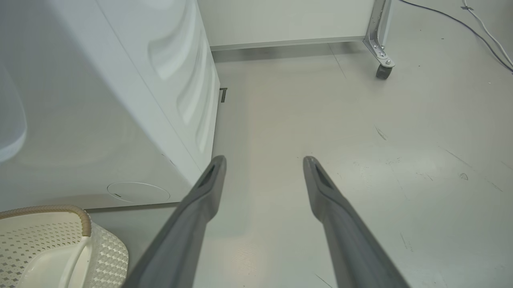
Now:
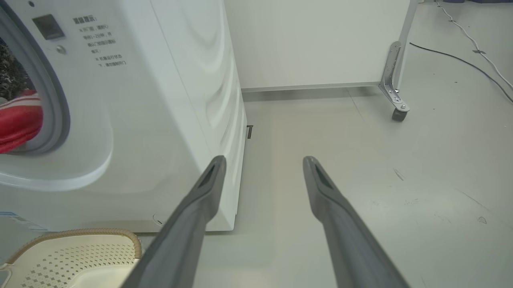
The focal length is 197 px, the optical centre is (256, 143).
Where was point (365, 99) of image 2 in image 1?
[348, 55]
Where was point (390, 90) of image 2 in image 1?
[375, 45]
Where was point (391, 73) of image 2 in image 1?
[377, 26]
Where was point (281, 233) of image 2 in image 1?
[257, 199]
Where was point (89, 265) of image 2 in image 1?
[46, 246]
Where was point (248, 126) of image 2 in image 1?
[222, 89]
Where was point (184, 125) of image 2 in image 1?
[105, 65]
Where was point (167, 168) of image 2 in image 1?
[101, 128]
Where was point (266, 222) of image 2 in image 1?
[240, 188]
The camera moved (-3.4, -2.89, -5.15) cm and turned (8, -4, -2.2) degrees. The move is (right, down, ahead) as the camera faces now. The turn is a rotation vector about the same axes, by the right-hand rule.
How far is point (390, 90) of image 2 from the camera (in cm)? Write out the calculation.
Same point in image 1: (375, 45)
Lens distortion: small
Without the rotation = (375, 45) rotated by (-8, 4, 2.2) degrees = (390, 78)
Shift in y = 78 - 90 = -12 px
Pixels from centre = 78 - 143 = -65 px
Depth = (focal length · move down - pixels from centre · move ahead) / shift = (197 · (-2.89) - (-65) · (-5.15)) / (-12) = (-569.33 - 334.75) / (-12) = -904.08 / (-12) = 75.3 cm
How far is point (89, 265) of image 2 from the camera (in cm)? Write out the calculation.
Same point in image 1: (46, 246)
Lens distortion: too large to triangulate
Depth ≈ 41.6 cm
